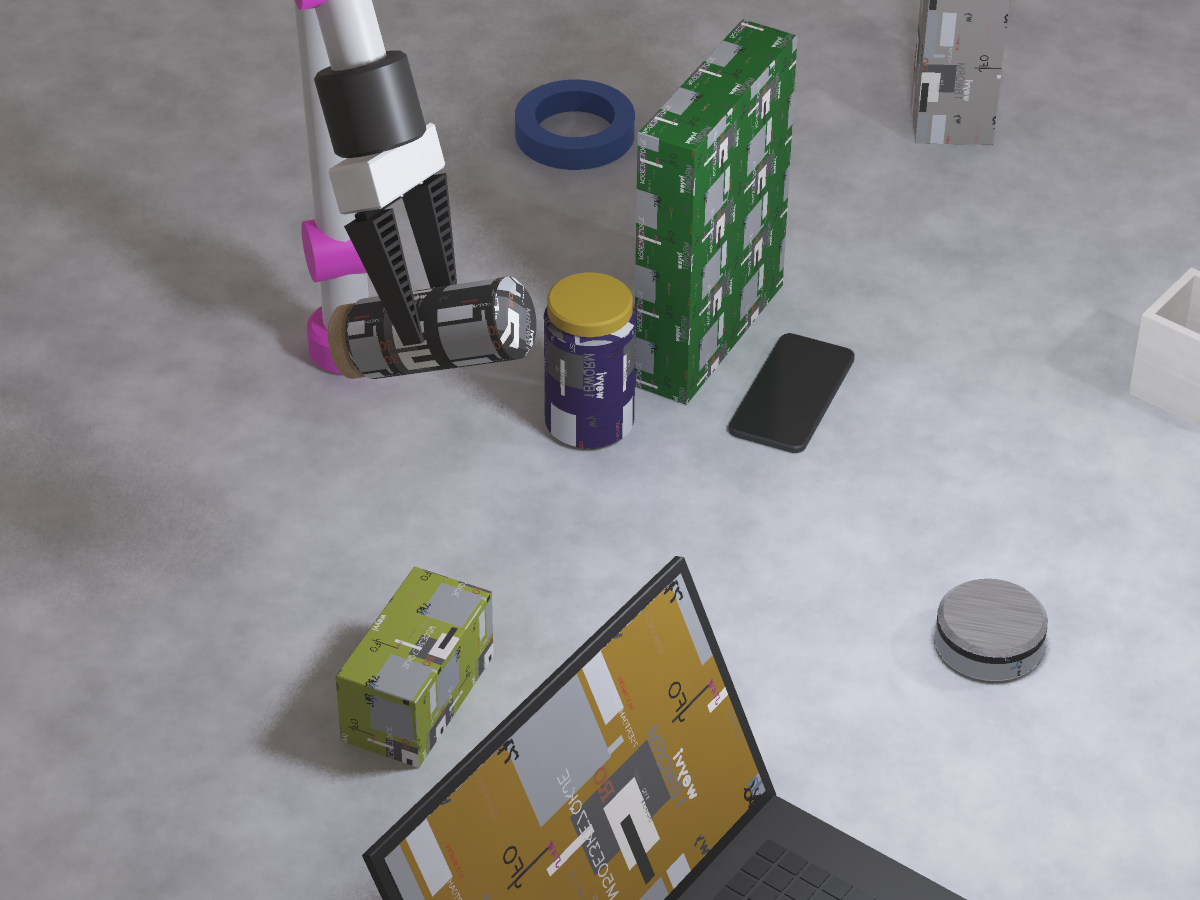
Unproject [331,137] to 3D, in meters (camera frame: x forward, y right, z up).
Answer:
(2.071, -0.192, 0.223)

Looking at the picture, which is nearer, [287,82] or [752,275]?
[752,275]

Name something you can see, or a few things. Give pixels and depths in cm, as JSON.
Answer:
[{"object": "jar", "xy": [445, 328], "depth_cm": 208.6}, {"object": "can", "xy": [991, 629], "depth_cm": 222.8}]

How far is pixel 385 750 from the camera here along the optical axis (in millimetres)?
2169

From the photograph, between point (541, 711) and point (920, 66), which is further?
point (920, 66)

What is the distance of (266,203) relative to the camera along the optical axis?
2686 millimetres

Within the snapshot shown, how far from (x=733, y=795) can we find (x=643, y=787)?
0.323ft

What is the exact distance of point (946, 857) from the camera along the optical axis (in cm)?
210.4

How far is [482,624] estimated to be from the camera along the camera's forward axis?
2207 millimetres

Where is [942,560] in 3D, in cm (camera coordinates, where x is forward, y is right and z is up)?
(233.5, 27.6, -8.9)

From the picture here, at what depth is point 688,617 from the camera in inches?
80.78

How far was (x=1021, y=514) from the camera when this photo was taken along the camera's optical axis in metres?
2.38

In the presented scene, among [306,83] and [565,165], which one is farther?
[565,165]

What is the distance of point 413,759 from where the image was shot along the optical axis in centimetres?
216.1

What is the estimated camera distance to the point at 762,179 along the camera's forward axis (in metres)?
2.46

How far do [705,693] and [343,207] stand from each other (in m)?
0.43

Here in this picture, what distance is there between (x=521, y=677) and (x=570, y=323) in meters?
0.30

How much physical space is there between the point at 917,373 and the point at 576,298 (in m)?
0.33
